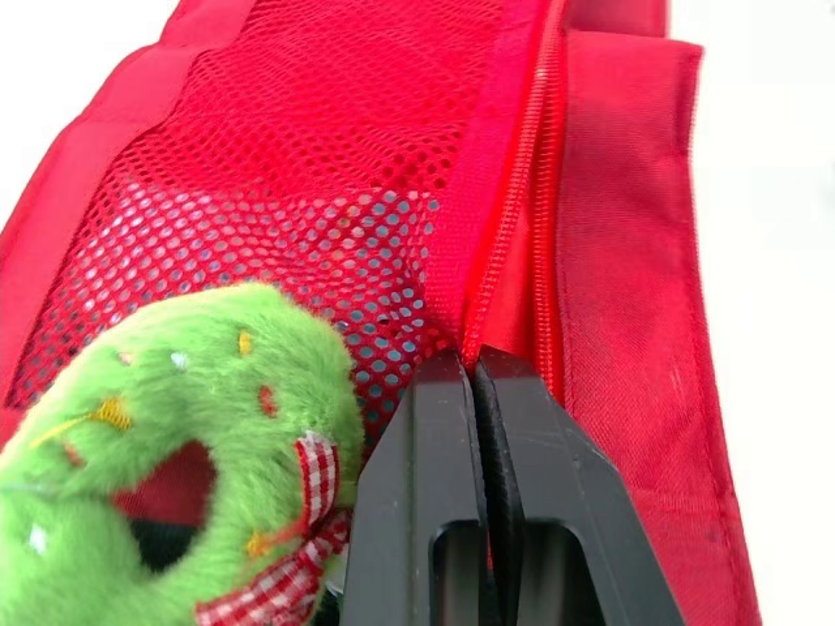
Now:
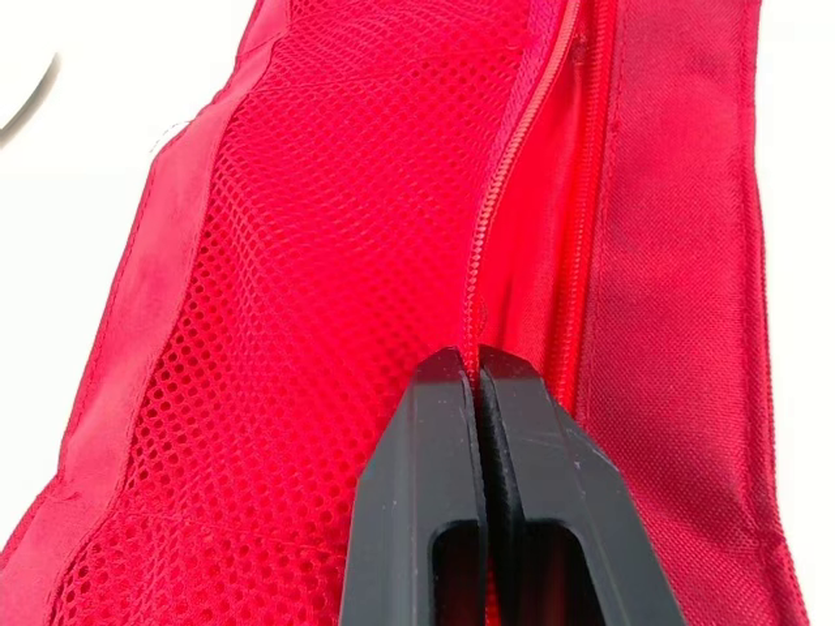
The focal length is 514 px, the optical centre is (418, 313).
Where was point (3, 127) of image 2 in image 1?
out of view
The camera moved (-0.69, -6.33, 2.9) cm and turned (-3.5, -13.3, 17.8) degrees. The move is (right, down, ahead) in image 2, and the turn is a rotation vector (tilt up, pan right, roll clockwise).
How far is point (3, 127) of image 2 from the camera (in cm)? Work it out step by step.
Same point in image 1: out of view, so can't triangulate
Depth by eye ~ 28.3 cm
